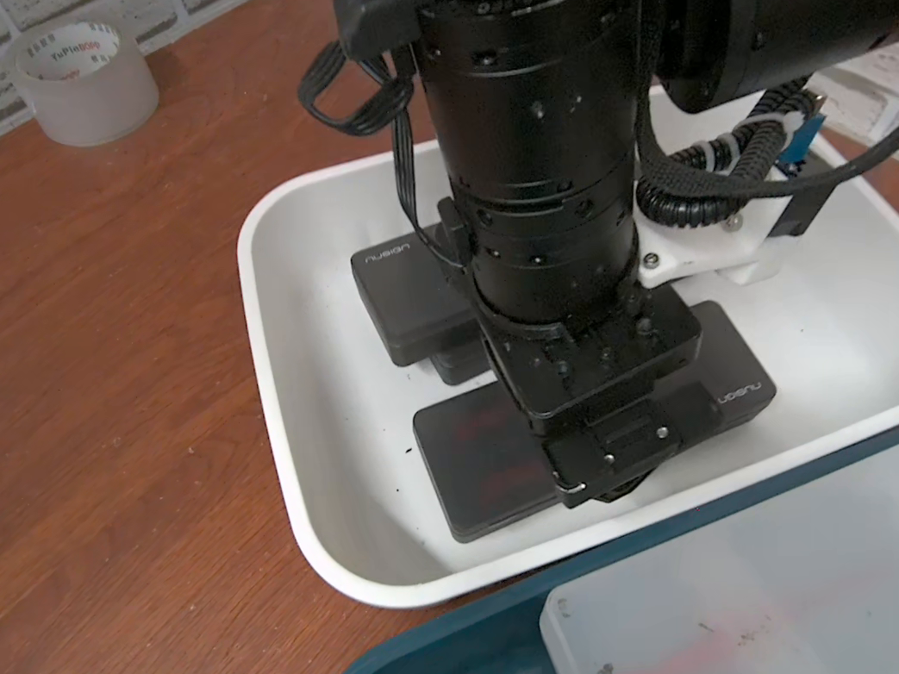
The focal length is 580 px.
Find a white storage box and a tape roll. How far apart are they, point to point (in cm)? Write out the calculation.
White storage box: at (820, 608), depth ≈ 20.3 cm
Tape roll: at (55, 58), depth ≈ 48.1 cm
Offset across the image ≈ 58.2 cm
Depth offset = 48.1 - 20.3 = 27.8 cm
Distance = √(offset across the image² + depth offset²) = √(58.2² + 27.8²) = 64.5 cm
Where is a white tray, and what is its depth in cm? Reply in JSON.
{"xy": [865, 331], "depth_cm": 34.0}
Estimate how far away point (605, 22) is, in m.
0.13
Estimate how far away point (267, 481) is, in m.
0.33
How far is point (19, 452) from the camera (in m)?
0.34
